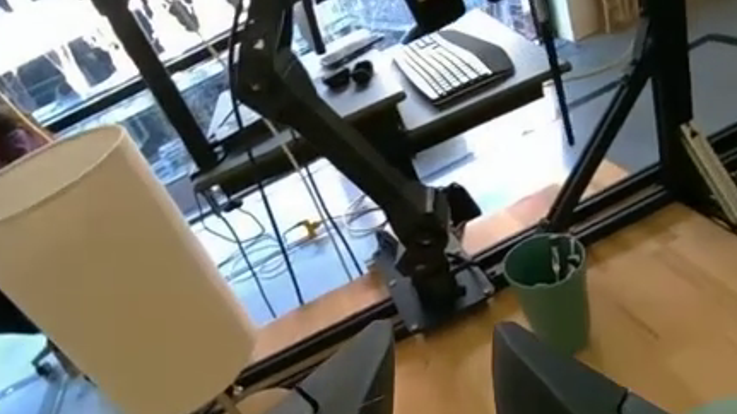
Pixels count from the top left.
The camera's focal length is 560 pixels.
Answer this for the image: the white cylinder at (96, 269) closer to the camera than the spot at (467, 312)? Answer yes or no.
Yes
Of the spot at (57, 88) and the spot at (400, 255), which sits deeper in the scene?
spot at (57, 88)
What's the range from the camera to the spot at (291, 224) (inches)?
108.7
